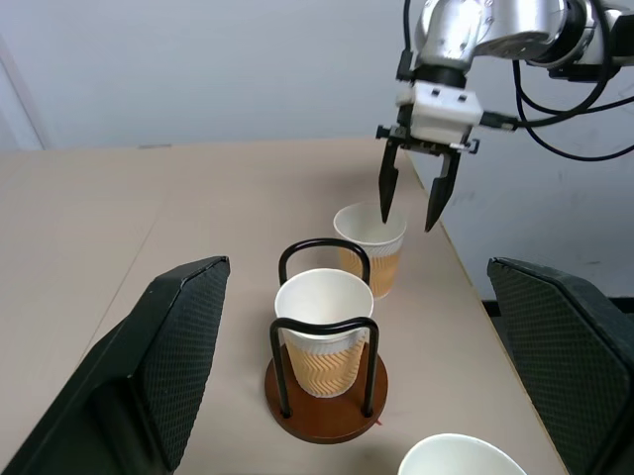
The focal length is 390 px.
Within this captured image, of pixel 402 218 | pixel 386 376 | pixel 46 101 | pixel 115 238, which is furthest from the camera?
pixel 46 101

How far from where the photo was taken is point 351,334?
0.852ft

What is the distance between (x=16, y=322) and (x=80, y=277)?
0.076 meters

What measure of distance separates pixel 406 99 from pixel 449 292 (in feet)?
0.685

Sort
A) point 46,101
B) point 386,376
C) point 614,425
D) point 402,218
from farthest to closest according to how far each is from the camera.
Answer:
point 46,101
point 402,218
point 386,376
point 614,425

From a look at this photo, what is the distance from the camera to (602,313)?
0.067m

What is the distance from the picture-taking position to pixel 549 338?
0.077m

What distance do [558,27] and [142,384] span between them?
39.4 cm

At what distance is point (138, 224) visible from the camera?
0.545 meters

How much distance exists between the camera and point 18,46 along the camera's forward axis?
771 millimetres

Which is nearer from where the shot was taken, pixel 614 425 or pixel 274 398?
pixel 614 425

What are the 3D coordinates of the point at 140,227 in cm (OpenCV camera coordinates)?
(-24.3, -1.8, 53.8)

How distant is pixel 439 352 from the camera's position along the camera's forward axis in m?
0.355

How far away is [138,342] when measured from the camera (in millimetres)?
63

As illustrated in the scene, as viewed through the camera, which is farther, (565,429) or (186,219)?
(186,219)

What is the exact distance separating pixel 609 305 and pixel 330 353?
213 millimetres

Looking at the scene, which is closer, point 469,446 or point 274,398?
point 469,446

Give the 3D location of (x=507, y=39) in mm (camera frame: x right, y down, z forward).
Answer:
(157, -165, 314)

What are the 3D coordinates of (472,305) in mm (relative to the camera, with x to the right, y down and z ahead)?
(160, 67, 399)

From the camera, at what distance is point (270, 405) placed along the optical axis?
315 mm

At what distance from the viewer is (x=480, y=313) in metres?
0.390

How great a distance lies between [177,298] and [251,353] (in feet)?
1.015

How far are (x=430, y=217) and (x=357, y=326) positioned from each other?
0.179 meters
